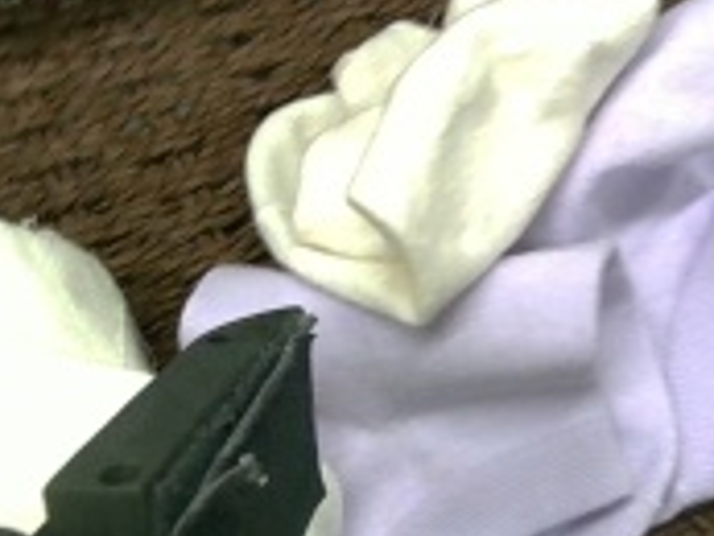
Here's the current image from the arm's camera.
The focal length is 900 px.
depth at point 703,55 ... 18.1 centimetres
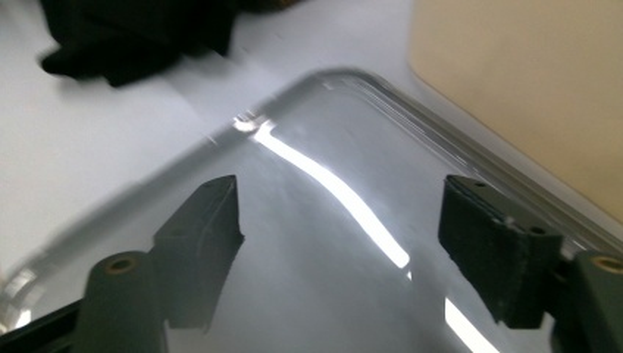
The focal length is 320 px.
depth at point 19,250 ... 13.8 centimetres
